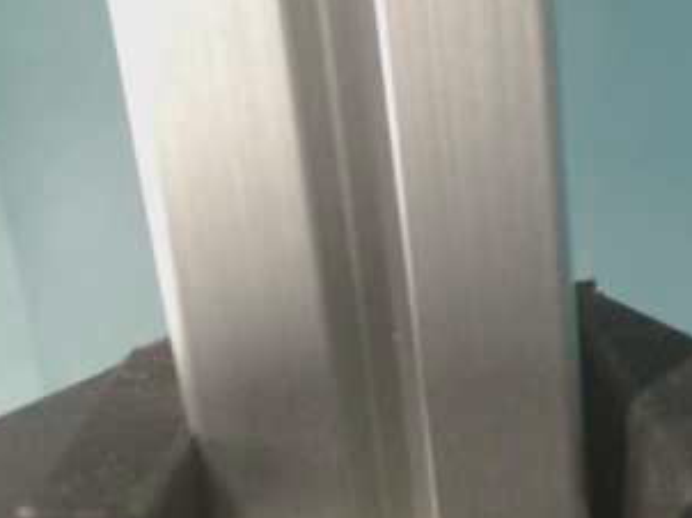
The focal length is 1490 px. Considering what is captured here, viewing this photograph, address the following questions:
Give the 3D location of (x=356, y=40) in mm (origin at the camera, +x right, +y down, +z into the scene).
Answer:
(1, -16, 108)

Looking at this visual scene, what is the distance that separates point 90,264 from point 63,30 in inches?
3.12

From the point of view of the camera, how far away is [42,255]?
511 mm

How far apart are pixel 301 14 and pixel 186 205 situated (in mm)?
16

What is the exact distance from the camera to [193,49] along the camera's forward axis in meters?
0.107

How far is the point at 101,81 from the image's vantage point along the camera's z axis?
0.492 metres

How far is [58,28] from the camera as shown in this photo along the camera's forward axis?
0.490 m

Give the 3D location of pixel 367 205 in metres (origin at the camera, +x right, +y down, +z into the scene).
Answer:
(0.002, -0.004, 0.112)

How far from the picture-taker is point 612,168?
0.486 meters

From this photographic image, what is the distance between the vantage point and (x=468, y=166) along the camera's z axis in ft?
0.359

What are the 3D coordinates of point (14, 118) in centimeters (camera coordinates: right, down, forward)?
(-11.0, -4.7, 50.0)

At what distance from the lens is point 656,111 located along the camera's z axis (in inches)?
18.75

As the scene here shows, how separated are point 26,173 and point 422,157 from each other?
0.411 m

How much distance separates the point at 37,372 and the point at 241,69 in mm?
436

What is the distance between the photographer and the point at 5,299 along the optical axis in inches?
20.37

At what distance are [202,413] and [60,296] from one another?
1.344 feet

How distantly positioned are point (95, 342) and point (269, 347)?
417 millimetres

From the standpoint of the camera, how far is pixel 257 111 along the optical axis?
0.108 m
